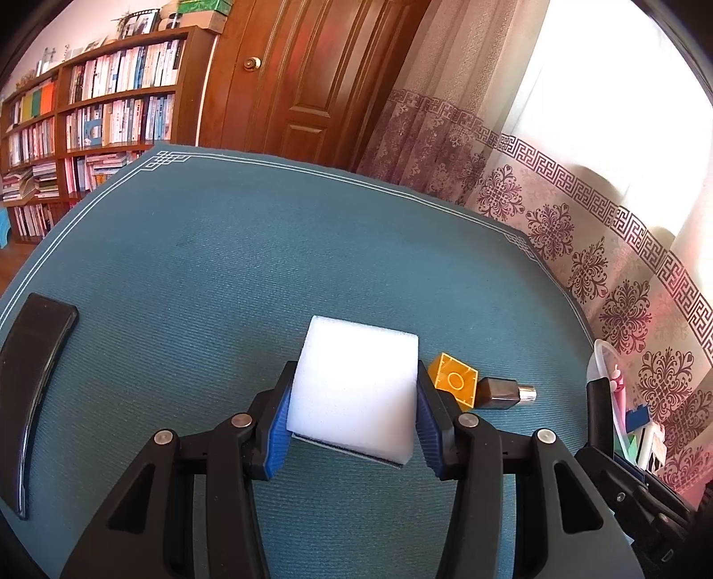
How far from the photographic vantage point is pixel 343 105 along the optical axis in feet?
3.261

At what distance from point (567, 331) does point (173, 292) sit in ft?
1.500

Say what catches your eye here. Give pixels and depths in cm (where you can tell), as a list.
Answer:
- black phone-like slab (31, 383)
- silver cap (527, 394): 17.9 cm
- teal table mat (268, 267): 22.1 cm
- yellow toy brick (455, 383): 16.5 cm
- white foam block (357, 392): 10.0 cm

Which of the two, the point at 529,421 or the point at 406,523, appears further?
the point at 529,421

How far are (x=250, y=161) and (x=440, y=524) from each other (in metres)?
0.483

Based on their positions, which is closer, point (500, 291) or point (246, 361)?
point (246, 361)

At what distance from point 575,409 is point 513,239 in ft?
1.227

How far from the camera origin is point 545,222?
488mm

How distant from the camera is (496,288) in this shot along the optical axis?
31.0 centimetres

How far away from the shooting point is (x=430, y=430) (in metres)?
0.080

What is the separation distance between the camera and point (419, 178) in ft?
2.352

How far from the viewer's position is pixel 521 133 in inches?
16.90

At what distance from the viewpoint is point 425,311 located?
238 mm

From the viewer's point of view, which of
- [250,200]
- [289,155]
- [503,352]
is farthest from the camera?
[289,155]

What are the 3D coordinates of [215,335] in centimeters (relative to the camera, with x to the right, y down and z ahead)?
(-8.9, 2.4, 16.1)

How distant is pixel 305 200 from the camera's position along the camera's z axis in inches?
12.64

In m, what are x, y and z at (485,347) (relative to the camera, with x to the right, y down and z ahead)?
(0.122, 0.045, 0.227)

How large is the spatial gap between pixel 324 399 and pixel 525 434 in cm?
18.4
